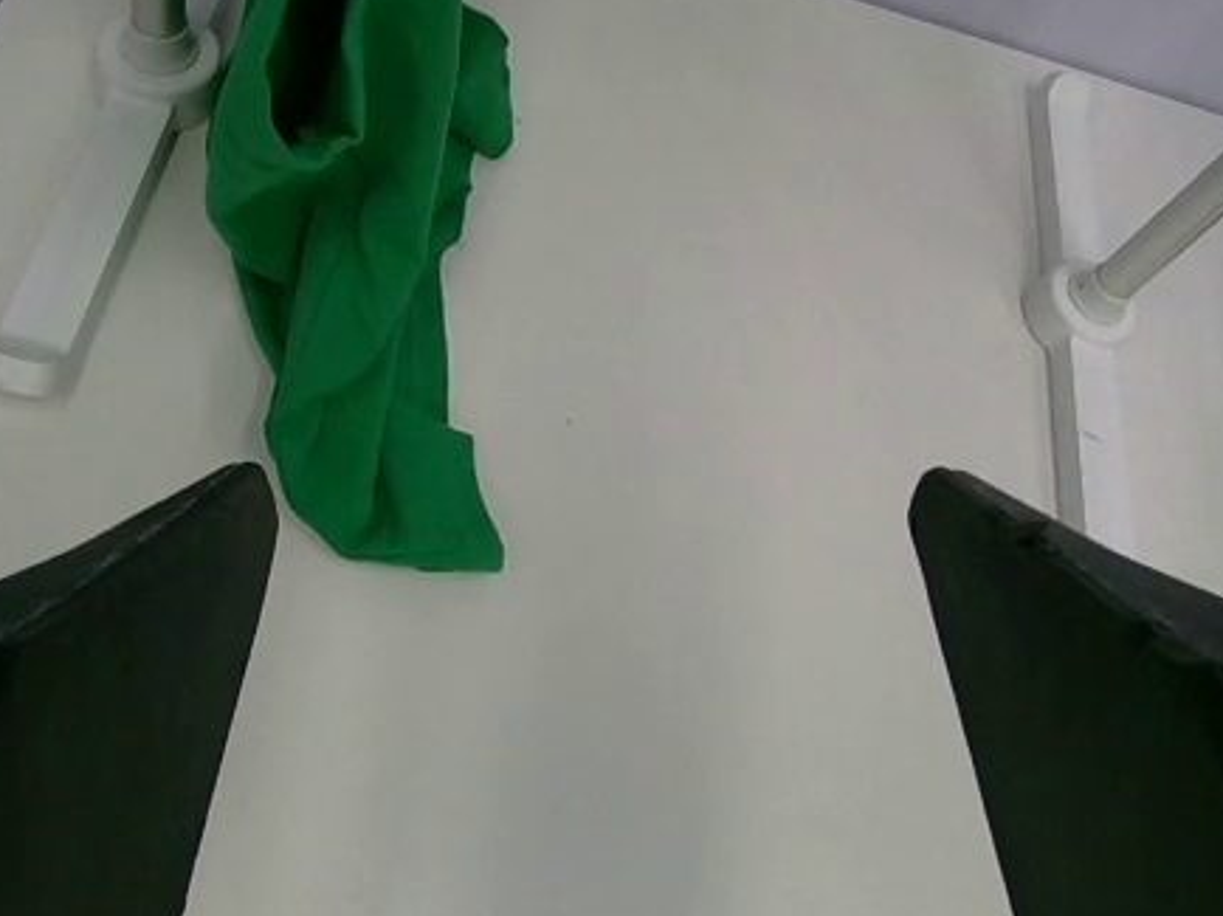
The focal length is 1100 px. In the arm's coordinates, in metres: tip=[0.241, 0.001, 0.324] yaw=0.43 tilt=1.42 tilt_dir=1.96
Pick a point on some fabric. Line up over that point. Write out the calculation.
Fabric: at (359, 348)
Where the gripper would land: (370, 823)
Error right in the image ≈ -0.032 m
Error up in the image ≈ 0.166 m
Image right, in the arm's axes = (cos(yaw), sin(yaw)) = (cos(0.43), sin(0.43)) = (0.909, 0.417)
Image up, in the arm's axes = (-sin(yaw), cos(yaw)) = (-0.417, 0.909)
Move = error right * image right + error up * image up = -0.032 * (0.909, 0.417) + 0.166 * (-0.417, 0.909) = (-0.098, 0.138) m
Target = tip + move = (0.241, 0.001) + (-0.098, 0.138) = (0.143, 0.139) m
Length of the move = sqrt((-0.098)^2 + 0.138^2) = 0.169 m
Lined up to begin with (within 0.02 m)? 0.169 >= 0.02, so no
